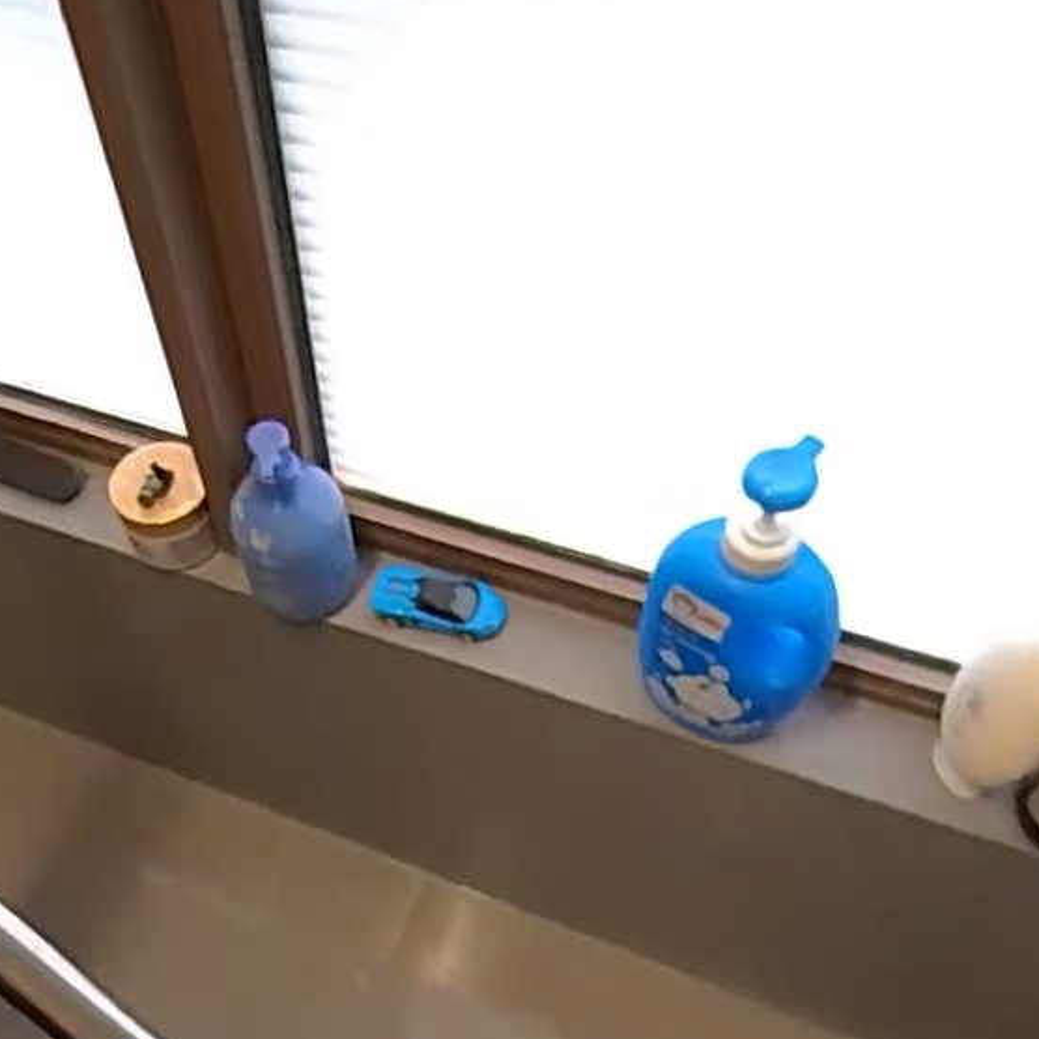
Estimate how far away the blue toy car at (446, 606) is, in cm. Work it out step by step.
Edges: (369, 586), (507, 618)
True size ≈ 11.9 cm
Size in the image = √((507 - 369)² + (618 - 586)²) = 142 px
Focal length ≈ 1170 px
Distance from the camera = focal length · true size / size in the image = 1170 · 11.9 / 142 = 98.0 cm
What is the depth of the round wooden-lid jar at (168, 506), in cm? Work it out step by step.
Edges: (161, 441), (162, 570)
True size ≈ 11.3 cm
Size in the image = √((162 - 161)² + (570 - 441)²) = 129 px
Distance from the camera = focal length · true size / size in the image = 1170 · 11.3 / 129 = 102.5 cm
